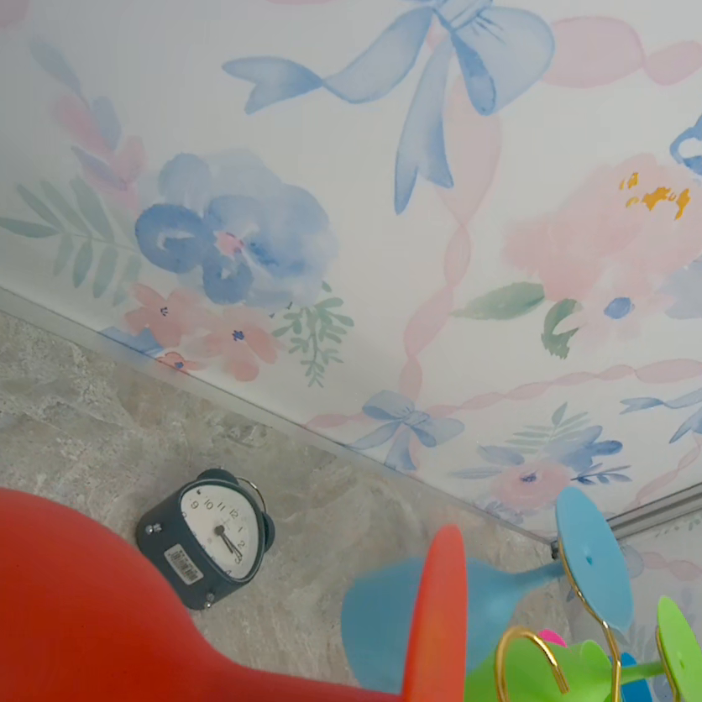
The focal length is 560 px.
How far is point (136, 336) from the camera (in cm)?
51.9
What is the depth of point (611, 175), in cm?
45.0
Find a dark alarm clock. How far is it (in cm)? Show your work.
Position in the image: (204, 533)
Opposite edges: (177, 490), (246, 583)
Size in pixels = √((246 - 177)² + (583 - 490)²) = 116 px
Physical size ≈ 8.4 cm
Distance from the camera = focal length × physical size / size in pixels = 560 × 8.4 / 116 = 40.6 cm
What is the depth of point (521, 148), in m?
0.423
